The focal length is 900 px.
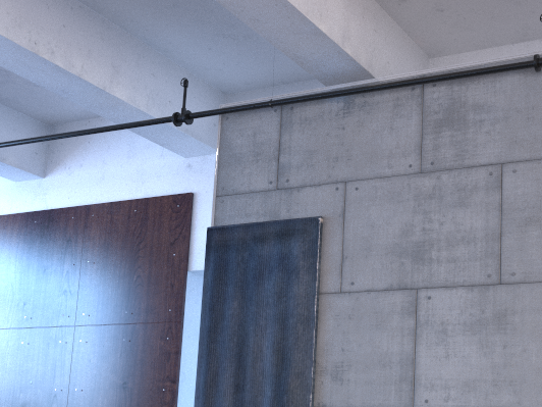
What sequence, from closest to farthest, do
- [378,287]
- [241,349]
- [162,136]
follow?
[378,287] → [241,349] → [162,136]

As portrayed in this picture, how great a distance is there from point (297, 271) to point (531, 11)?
230 centimetres

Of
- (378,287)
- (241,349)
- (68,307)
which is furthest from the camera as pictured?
(68,307)

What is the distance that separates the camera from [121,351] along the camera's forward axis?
24.8ft

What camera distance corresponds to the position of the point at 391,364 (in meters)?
5.09

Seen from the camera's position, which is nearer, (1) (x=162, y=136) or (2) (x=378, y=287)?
(2) (x=378, y=287)

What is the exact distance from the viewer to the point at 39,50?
5989 millimetres

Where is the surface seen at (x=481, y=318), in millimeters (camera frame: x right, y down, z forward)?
(1161, 631, 4875)

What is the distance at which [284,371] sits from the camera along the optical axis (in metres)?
5.42

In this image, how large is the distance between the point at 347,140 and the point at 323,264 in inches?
31.2

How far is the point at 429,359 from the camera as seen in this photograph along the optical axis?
4975 millimetres

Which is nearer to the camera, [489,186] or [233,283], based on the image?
[489,186]

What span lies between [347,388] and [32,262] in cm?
413

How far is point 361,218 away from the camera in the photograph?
17.9 feet

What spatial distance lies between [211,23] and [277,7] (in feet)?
4.78

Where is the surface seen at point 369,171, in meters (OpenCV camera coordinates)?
(0.60, -0.19, 5.52)

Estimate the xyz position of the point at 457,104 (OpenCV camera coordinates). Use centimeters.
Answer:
(110, -58, 531)

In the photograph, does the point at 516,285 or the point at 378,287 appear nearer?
the point at 516,285

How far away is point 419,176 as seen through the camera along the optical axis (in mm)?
5321

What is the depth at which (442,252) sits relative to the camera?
511 cm

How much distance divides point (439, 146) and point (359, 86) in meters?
0.72

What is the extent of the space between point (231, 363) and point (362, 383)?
915 millimetres

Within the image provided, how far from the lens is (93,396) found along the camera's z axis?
7.59 meters
